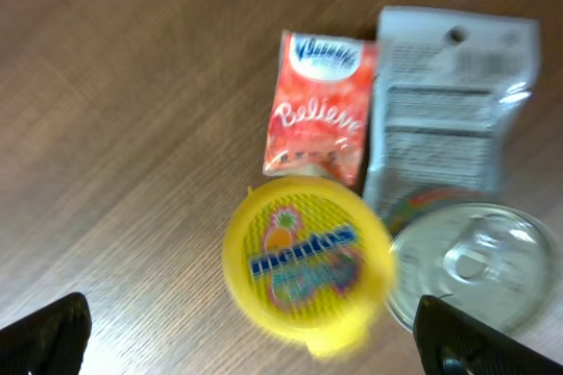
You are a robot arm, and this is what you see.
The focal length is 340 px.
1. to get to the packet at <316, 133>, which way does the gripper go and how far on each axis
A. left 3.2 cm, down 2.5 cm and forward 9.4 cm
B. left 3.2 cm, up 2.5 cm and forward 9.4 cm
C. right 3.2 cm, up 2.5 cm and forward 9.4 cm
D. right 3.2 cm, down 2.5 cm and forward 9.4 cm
C
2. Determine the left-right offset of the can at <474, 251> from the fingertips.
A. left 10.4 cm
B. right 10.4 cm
B
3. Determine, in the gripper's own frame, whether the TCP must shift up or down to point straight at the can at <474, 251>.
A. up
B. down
B
